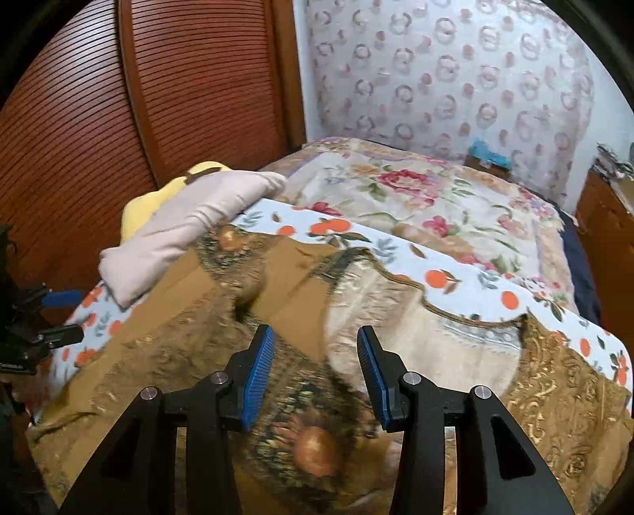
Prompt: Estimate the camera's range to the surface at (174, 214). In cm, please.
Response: Its depth is about 24.0 cm.

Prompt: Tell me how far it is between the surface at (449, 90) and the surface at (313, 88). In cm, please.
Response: Somewhere around 110.6 cm.

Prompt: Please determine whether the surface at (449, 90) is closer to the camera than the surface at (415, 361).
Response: No

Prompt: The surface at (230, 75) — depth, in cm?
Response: I'd estimate 68.4 cm.

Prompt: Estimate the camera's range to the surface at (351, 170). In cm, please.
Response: Depth: 96.8 cm.

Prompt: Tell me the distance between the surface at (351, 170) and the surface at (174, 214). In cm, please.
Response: About 86.9 cm, straight-line.

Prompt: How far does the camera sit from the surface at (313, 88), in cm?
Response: It's 164.0 cm away.

